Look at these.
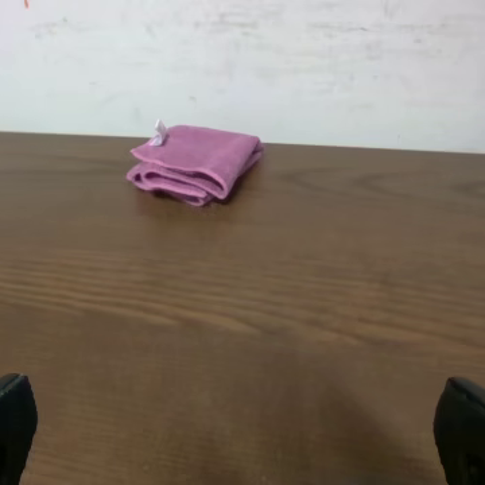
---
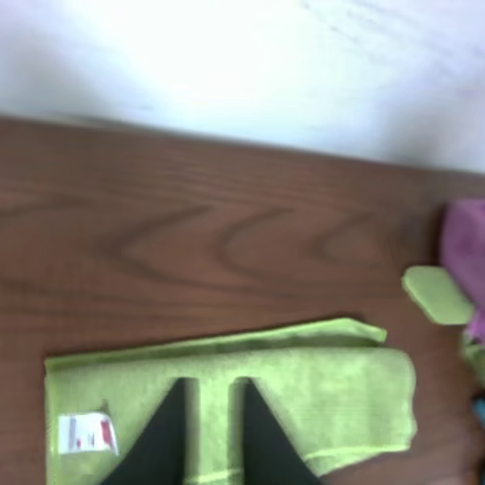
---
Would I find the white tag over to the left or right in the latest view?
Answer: left
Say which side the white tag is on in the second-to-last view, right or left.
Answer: left
